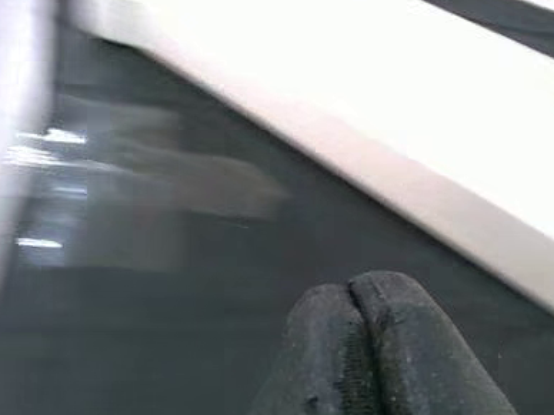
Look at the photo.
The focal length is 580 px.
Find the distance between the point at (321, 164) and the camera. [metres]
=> About 0.342m
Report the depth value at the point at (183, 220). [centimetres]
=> About 26.9cm
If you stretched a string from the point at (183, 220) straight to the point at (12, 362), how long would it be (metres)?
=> About 0.101m
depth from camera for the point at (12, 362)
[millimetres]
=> About 186mm
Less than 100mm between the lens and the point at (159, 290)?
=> No
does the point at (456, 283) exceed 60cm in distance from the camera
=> No
